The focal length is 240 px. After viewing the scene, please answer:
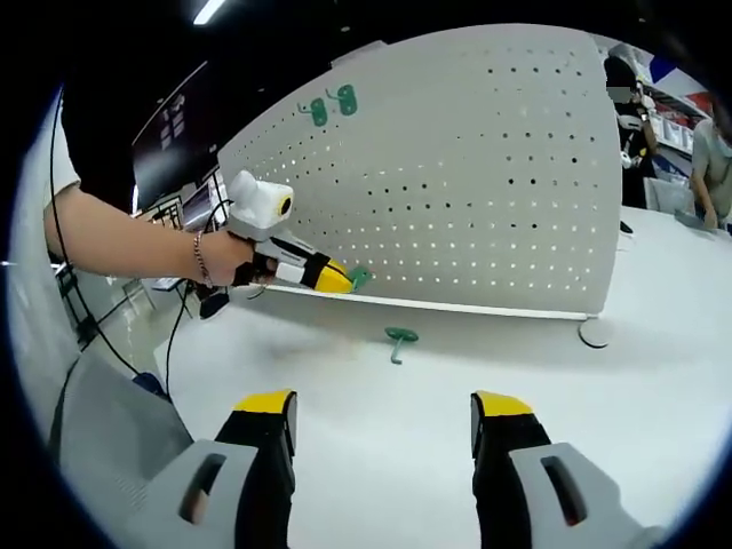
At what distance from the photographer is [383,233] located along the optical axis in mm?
336

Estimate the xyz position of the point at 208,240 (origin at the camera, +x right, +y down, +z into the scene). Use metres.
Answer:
(-0.210, -0.050, 0.241)

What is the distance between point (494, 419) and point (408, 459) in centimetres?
14.3

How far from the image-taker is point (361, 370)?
11.05 inches

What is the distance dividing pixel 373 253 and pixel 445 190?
147 millimetres

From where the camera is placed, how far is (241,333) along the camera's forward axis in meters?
0.411

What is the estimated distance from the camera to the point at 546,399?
0.574 feet

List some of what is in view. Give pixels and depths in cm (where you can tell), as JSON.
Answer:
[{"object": "hook", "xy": [359, 277], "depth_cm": 30.0}, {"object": "table", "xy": [595, 412]}, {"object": "pegboard", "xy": [480, 183], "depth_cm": 23.9}]

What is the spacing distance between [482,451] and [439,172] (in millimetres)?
269

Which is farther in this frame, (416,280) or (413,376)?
(416,280)

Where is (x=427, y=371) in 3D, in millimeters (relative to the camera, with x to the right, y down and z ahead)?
(54, 102, 257)

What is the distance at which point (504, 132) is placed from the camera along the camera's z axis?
0.195m

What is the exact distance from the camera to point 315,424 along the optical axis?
21.7cm

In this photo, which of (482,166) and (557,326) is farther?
(557,326)

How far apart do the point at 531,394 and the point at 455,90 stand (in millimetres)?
328

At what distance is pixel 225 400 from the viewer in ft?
0.842

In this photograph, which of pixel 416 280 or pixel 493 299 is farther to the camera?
pixel 416 280

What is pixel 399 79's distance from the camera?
0.211 meters
